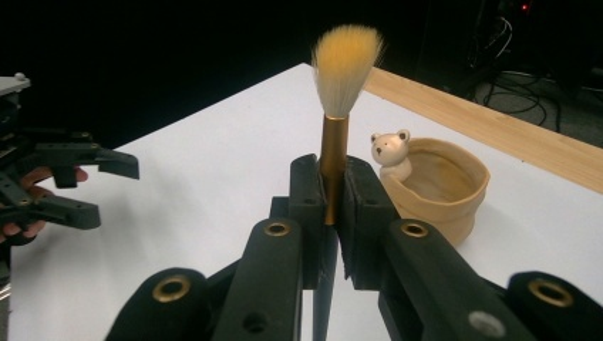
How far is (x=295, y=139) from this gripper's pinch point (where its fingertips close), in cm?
31.1

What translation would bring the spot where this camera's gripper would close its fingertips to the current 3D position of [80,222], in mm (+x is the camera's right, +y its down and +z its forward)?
(-178, 33, 122)

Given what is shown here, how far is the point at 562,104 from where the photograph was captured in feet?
4.863

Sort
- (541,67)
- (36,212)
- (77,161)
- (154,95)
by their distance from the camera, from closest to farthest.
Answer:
(36,212) < (77,161) < (154,95) < (541,67)

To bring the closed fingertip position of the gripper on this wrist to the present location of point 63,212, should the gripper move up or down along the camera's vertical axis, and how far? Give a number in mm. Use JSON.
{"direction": "down", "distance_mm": 25}

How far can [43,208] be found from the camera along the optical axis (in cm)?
23.0

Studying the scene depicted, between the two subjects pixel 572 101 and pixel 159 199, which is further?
pixel 572 101

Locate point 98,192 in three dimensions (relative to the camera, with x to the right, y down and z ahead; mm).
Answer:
(-263, 29, 400)

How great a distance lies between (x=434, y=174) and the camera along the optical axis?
27.8 cm

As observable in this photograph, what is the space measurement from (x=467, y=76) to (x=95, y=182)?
67.84 inches

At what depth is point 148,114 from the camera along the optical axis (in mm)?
807

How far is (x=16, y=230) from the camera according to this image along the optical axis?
0.277m

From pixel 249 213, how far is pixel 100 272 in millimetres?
158

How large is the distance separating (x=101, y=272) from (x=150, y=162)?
0.549 feet

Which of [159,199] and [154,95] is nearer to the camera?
[159,199]

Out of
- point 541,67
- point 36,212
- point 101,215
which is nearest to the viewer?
point 36,212

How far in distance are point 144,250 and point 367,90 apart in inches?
16.01

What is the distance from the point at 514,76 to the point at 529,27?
0.268 metres

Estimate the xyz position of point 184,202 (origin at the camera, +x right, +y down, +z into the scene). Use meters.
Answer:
(-0.138, 0.038, 0.364)

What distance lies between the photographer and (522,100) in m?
1.551

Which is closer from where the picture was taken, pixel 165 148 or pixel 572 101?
pixel 165 148

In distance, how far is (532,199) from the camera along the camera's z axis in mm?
293

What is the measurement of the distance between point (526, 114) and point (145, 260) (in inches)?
68.23

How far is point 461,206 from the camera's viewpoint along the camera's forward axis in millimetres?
212

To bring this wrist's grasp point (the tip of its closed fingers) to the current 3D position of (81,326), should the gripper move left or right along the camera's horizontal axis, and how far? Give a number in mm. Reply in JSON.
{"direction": "left", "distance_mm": 201}

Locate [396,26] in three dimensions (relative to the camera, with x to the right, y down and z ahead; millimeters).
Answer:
(421, -639, 1365)

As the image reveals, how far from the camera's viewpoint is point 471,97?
161.2 centimetres
